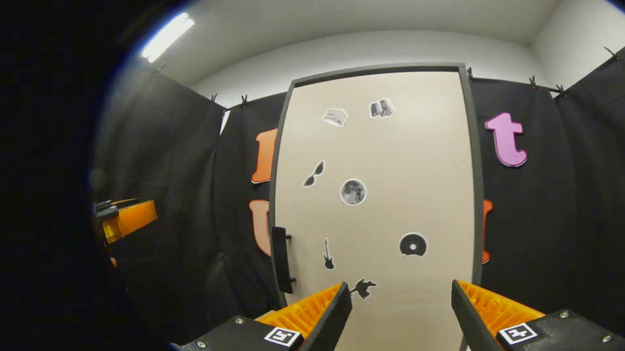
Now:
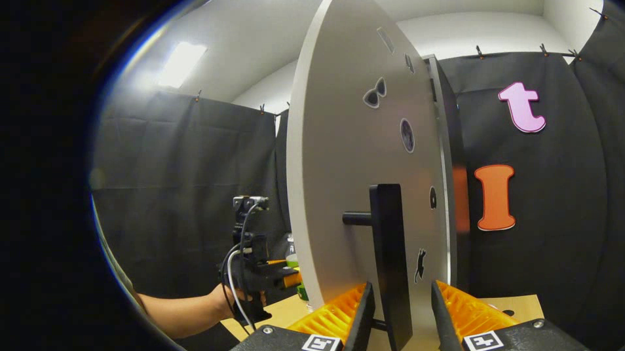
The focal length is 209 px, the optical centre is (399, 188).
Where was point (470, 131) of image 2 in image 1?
hidden
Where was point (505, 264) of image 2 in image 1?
hidden
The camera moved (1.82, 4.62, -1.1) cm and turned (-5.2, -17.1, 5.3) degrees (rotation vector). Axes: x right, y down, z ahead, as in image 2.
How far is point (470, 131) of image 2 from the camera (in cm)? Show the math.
In image 1: hidden, so can't triangulate
Depth: about 70.6 cm
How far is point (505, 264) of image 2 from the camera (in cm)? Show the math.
In image 1: hidden, so can't triangulate
Depth: about 66.3 cm
